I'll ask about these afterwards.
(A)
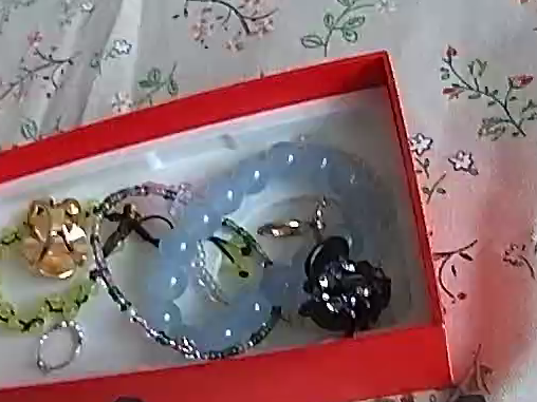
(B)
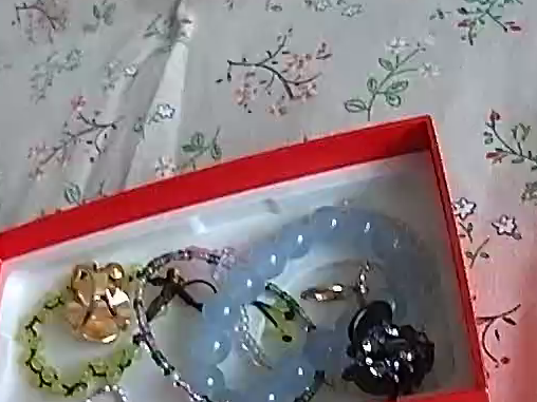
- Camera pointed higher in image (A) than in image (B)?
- no
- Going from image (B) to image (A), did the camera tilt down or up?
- down
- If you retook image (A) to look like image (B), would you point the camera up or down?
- up
